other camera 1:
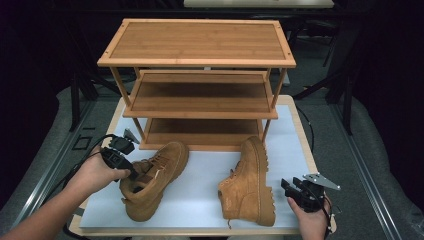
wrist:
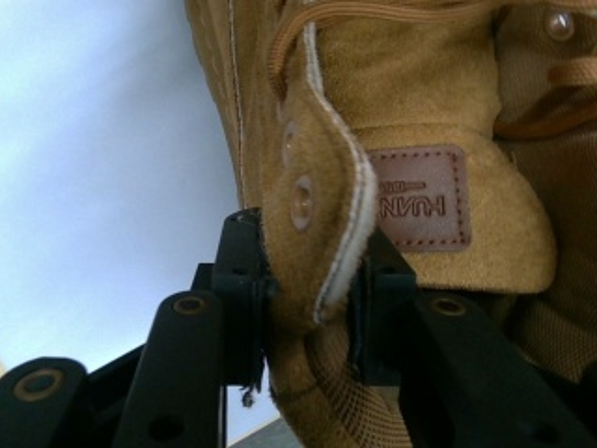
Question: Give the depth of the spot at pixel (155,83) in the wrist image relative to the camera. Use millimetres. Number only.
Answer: 196

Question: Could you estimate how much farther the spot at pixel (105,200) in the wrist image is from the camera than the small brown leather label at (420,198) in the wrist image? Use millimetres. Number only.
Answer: 105

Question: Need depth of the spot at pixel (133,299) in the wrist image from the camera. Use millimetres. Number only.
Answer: 214

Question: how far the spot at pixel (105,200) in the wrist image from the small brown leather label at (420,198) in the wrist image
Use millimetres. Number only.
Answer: 167

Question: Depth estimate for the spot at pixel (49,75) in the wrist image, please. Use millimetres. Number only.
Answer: 186

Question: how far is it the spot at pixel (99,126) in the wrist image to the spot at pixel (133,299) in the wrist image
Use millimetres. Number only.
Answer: 93

